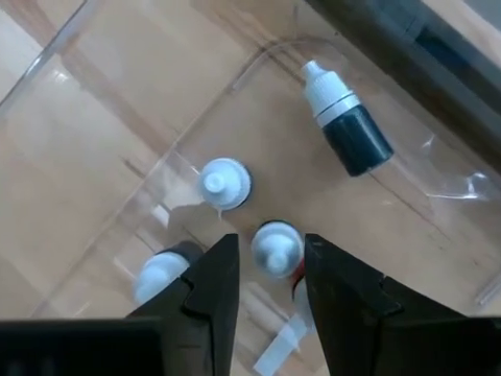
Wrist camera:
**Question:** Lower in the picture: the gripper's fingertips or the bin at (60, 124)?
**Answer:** the gripper's fingertips

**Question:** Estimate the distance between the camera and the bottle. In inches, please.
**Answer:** ~4.0 inches

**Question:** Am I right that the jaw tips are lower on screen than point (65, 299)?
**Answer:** no

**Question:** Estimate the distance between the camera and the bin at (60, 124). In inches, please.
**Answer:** ~6.3 inches

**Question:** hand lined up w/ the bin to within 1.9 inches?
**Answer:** no

